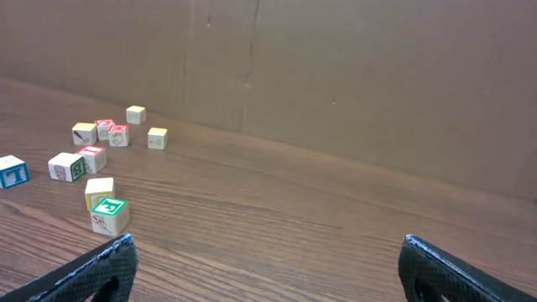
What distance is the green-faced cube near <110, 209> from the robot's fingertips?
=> 28.2 cm in a straight line.
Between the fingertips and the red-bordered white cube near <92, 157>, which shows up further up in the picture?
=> In the picture, the red-bordered white cube near <92, 157> appears further up.
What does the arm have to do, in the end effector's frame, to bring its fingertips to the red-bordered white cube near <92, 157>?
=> In gripper coordinates, the offset from the fingertips to the red-bordered white cube near <92, 157> is 26.0 cm to the left, 10.6 cm down and 28.8 cm forward.
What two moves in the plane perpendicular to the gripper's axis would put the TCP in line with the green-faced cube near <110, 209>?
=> The sideways and vertical offset from the gripper's axis to the green-faced cube near <110, 209> is 18.0 cm to the left and 12.0 cm down.
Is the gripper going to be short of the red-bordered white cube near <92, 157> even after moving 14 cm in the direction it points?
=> yes
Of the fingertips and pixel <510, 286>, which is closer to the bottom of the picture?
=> Pixel <510, 286> is nearer the bottom of the picture than the fingertips.
